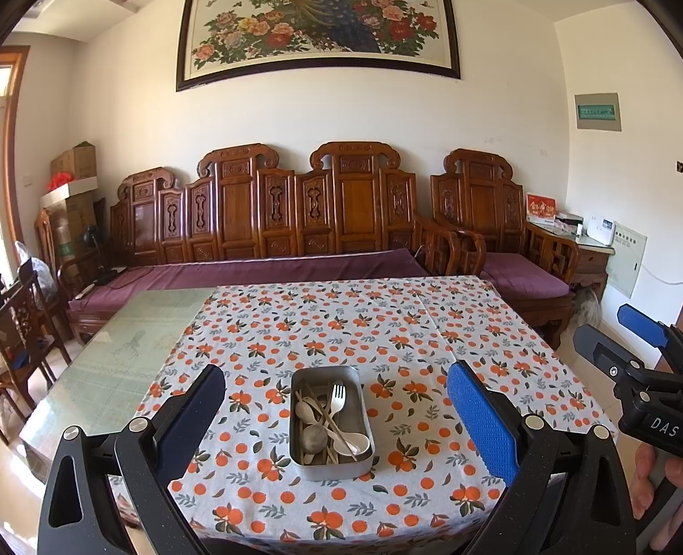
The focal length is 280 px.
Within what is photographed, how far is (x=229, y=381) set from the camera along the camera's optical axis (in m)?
0.52

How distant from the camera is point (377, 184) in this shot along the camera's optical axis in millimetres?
1523

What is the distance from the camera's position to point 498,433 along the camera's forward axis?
0.07 m

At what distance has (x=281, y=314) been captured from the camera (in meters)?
0.77

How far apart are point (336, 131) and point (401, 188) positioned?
1.686ft

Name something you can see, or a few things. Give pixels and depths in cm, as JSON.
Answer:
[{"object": "orange-print tablecloth", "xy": [382, 323], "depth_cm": 72.2}, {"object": "metal fork", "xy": [338, 398], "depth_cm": 44.2}, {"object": "white spoon", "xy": [354, 443], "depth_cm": 36.6}, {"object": "grey metal tin", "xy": [333, 470], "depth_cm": 31.2}, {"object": "carved wooden sofa", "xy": [270, 224], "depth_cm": 154.5}, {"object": "armchair", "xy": [509, 233], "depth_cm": 157.8}]

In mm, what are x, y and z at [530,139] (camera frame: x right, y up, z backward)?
(1349, 998, -1459)

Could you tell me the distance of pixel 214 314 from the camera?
0.77 meters

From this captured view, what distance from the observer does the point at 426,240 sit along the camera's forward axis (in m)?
1.37

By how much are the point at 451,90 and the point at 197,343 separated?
1.87 metres

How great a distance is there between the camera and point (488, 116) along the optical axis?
1.42 metres

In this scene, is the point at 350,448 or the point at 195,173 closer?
the point at 350,448

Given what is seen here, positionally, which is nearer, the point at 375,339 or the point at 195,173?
the point at 375,339

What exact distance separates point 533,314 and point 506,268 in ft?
0.98

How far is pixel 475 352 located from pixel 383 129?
1.38 m

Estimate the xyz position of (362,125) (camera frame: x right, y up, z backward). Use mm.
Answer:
(127, 898, -1455)

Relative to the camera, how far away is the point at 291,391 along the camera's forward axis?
441mm

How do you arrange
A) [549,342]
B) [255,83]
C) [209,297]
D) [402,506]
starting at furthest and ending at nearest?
[255,83], [549,342], [209,297], [402,506]
